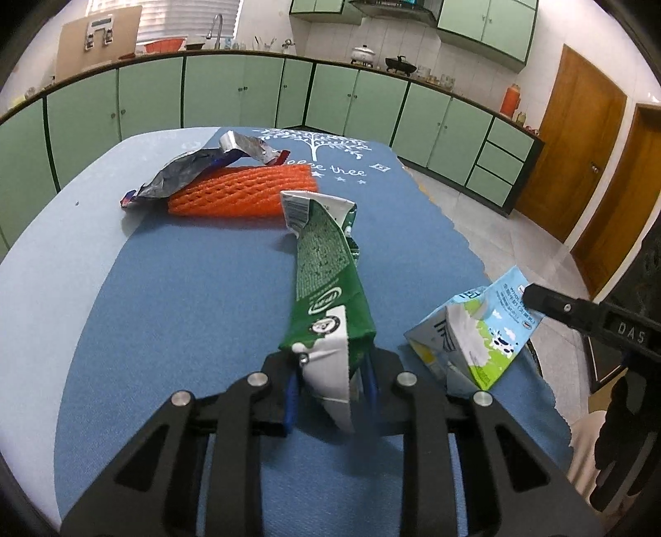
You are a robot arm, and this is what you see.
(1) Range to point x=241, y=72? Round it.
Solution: around 131 centimeters
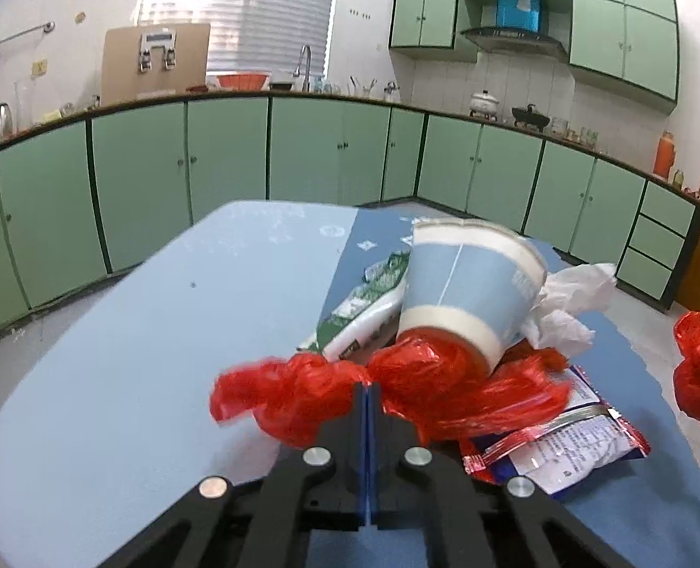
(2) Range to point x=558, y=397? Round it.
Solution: around 13 centimeters
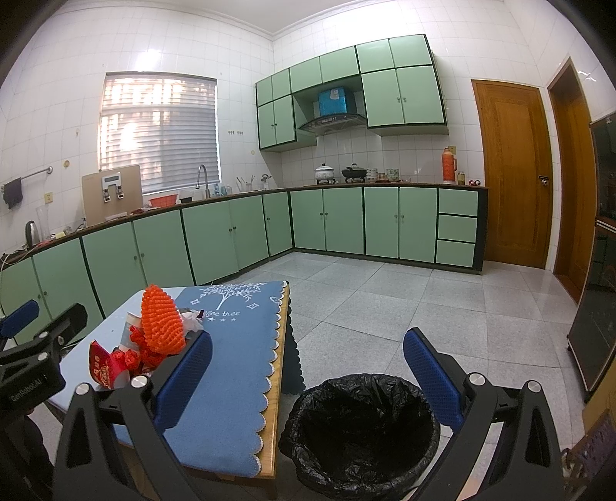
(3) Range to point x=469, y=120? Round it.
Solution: around 174 centimeters
